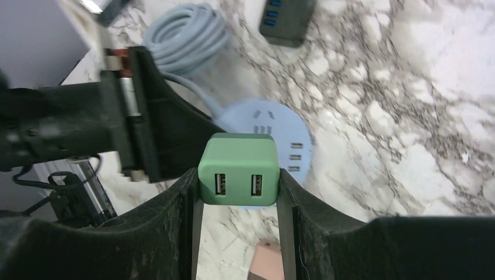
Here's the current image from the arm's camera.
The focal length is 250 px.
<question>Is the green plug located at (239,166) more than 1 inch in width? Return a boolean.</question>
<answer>True</answer>
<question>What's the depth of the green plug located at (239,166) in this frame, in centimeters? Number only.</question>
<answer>12.2</answer>
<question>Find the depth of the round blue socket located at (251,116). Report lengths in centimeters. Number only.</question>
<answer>23.3</answer>
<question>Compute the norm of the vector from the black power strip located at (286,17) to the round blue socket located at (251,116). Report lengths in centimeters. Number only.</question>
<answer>12.7</answer>
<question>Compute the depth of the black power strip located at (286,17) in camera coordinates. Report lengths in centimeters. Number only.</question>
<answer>27.6</answer>
